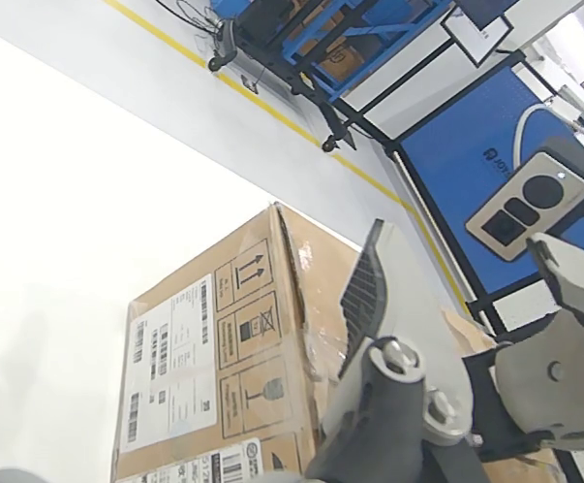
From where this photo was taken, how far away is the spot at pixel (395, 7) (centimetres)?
327 centimeters

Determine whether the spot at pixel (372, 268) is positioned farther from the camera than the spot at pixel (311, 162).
No

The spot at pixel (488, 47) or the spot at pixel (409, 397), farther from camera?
The spot at pixel (488, 47)

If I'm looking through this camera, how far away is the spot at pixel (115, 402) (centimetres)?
32 centimeters

